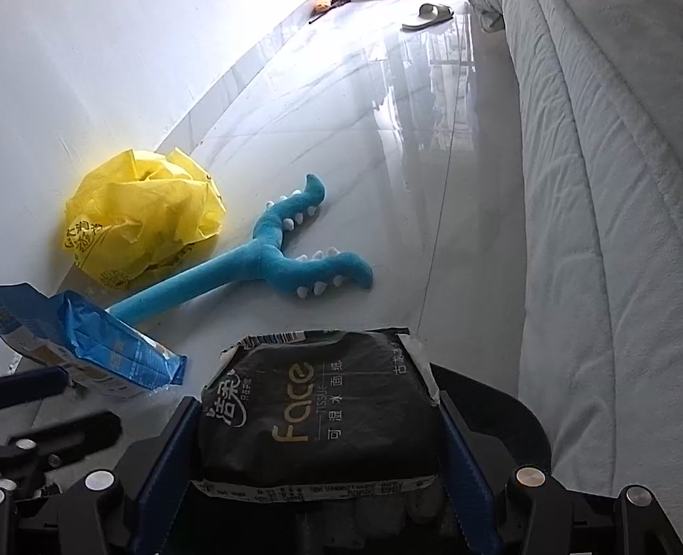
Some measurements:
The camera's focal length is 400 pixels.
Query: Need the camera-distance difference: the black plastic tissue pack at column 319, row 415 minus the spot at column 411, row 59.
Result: roughly -39.2 inches
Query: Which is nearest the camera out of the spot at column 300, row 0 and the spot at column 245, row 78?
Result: the spot at column 245, row 78
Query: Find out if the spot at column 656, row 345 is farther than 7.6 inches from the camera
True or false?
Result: false
